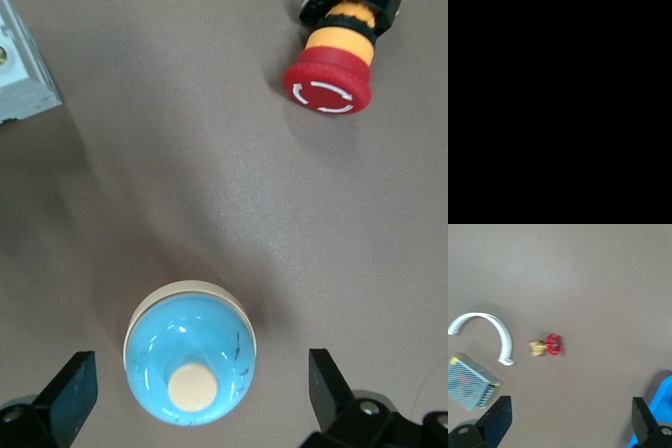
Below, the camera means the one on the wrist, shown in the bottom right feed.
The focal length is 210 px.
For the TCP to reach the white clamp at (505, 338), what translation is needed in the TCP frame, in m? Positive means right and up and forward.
(-0.186, 0.013, 0.341)
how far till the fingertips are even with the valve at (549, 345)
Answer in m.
0.305
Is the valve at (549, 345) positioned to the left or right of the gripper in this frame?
left
